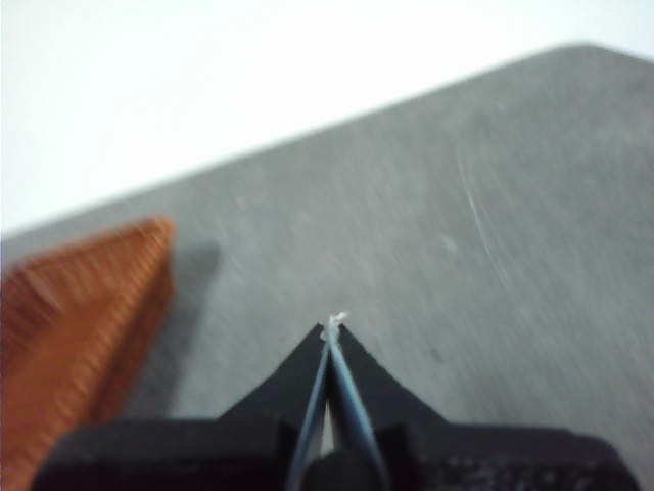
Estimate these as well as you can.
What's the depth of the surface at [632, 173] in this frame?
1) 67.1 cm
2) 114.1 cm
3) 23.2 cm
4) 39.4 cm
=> 4
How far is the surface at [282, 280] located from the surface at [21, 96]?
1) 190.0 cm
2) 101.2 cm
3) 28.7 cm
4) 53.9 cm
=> 4
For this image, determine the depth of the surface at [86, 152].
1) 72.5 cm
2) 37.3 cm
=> 1
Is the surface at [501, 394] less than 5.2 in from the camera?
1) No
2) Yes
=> 1
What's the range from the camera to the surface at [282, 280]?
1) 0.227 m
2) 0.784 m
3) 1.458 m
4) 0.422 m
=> 4
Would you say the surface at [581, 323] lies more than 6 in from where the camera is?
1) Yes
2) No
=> 1
